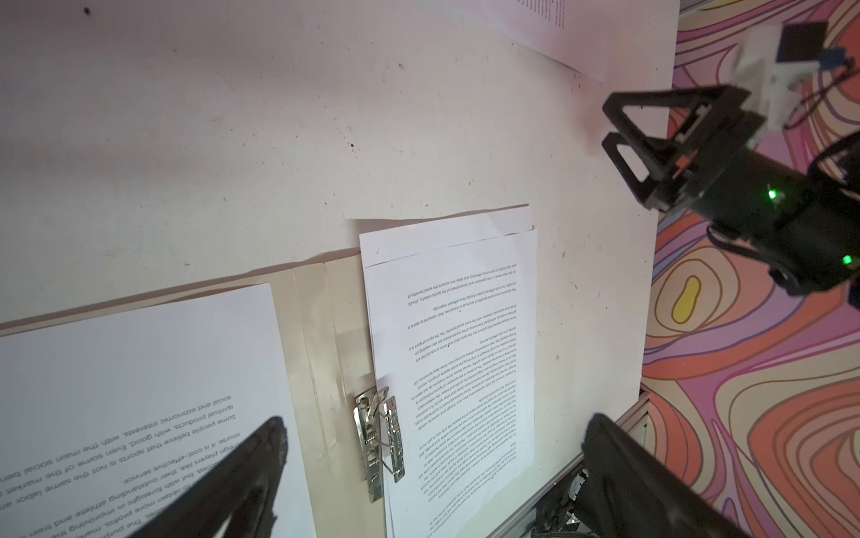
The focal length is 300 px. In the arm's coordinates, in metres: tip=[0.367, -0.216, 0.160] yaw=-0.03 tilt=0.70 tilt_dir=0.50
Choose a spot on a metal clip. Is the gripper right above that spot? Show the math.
Metal clip: pixel (374, 406)
Going straight down, the gripper lands at: (304, 319)
Offset right in the image ≈ 0.052 m
Offset up in the image ≈ -0.080 m
Image right, in the arm's axes = (cos(yaw), sin(yaw)) = (cos(-0.03), sin(-0.03)) = (1.000, -0.030)
Image up, in the arm's axes = (-sin(yaw), cos(yaw)) = (0.030, 1.000)
Move = offset right · image right + offset up · image up = 0.052 · (1.000, -0.030) + (-0.080) · (0.030, 1.000) = (0.050, -0.082) m
Goal = tip + move = (0.367, -0.216) + (0.050, -0.082) = (0.417, -0.298) m
Length of the move = √(0.050² + (-0.082)²) = 0.096 m
Lined up (within 0.02 m)? 0.096 ≥ 0.02, so no
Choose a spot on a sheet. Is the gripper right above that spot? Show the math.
Sheet: pixel (449, 297)
Going straight down, the gripper lands at: (304, 319)
Offset right in the image ≈ 0.131 m
Offset up in the image ≈ -0.004 m
Image right, in the arm's axes = (cos(yaw), sin(yaw)) = (cos(-0.03), sin(-0.03)) = (1.000, -0.030)
Image up, in the arm's axes = (-sin(yaw), cos(yaw)) = (0.030, 1.000)
Move = offset right · image right + offset up · image up = 0.131 · (1.000, -0.030) + (-0.004) · (0.030, 1.000) = (0.131, -0.008) m
Goal = tip + move = (0.367, -0.216) + (0.131, -0.008) = (0.498, -0.224) m
Length of the move = √(0.131² + (-0.008)²) = 0.131 m
Lined up (within 0.02 m)? 0.131 ≥ 0.02, so no
